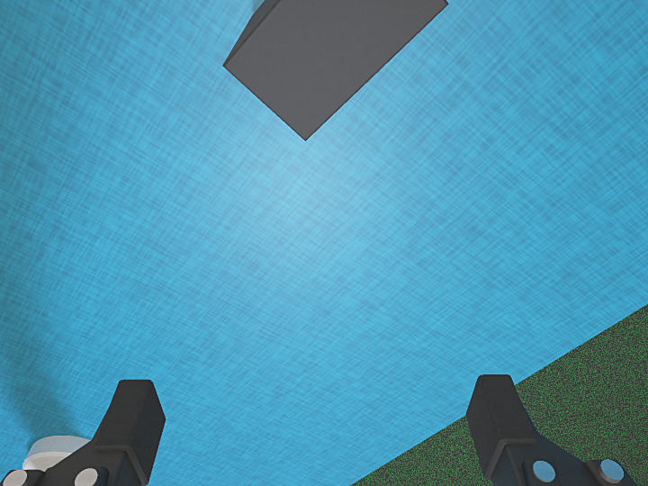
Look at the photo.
- deeper of the spot at (32, 197) and the box near (321, 52): The spot at (32, 197)
- Distance (the box near (321, 52), the spot at (474, 86)): 13.2 centimeters
- line length the spot at (294, 481) to the spot at (227, 195): 37.3 centimeters
- far object the spot at (227, 195) vs the spot at (294, 481): The spot at (294, 481)
- the spot at (481, 194) vs the spot at (224, 471) farther: The spot at (224, 471)
- distant one of the spot at (474, 86), the spot at (498, 201): The spot at (498, 201)
- the spot at (498, 201) ↔ the spot at (224, 471) distance: 41.2 centimeters
- distance the spot at (481, 194) to the spot at (32, 197): 29.2 centimeters
